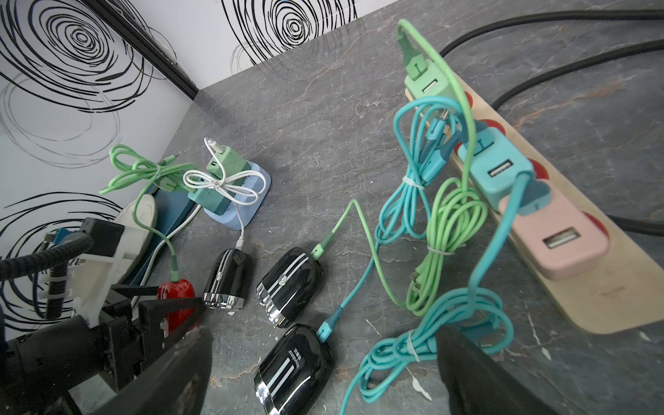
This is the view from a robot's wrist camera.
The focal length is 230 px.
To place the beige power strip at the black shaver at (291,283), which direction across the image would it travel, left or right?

left

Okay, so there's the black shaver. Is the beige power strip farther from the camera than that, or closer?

closer

